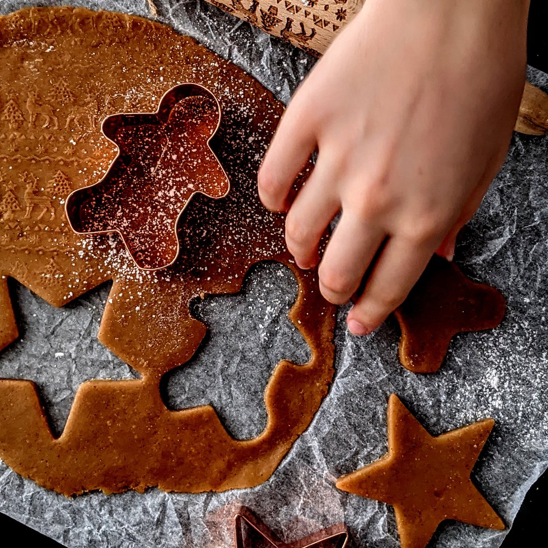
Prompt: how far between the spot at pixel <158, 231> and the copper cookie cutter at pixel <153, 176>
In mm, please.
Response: 24

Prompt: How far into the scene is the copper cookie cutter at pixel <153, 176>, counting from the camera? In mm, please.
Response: 371

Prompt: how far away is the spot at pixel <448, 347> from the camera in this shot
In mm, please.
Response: 387

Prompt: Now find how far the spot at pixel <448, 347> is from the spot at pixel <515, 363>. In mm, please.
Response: 32

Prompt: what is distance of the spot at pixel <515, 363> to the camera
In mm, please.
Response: 388

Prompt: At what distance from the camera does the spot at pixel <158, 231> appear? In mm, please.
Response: 371

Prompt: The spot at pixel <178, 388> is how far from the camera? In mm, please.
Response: 381

